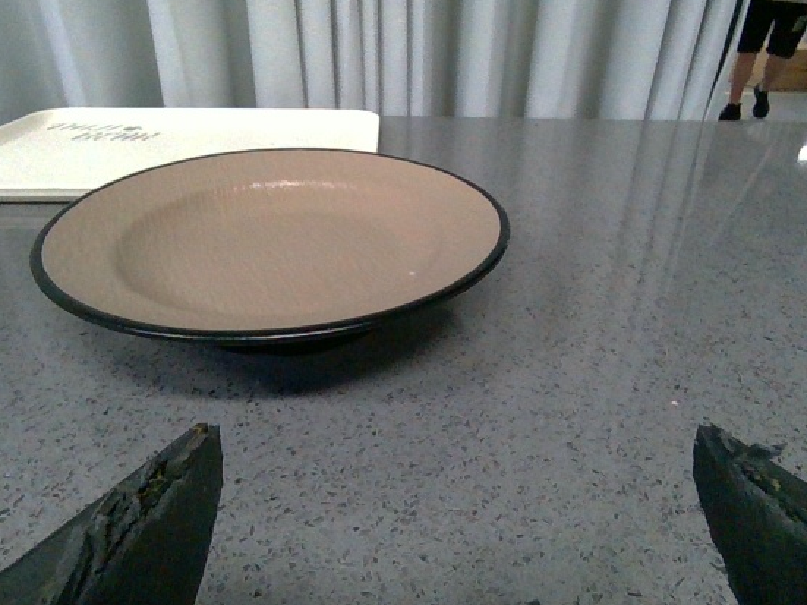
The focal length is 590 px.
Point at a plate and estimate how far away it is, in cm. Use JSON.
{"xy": [280, 246], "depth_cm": 32.9}
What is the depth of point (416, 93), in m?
0.691
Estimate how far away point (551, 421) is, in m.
0.236
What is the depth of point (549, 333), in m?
0.293
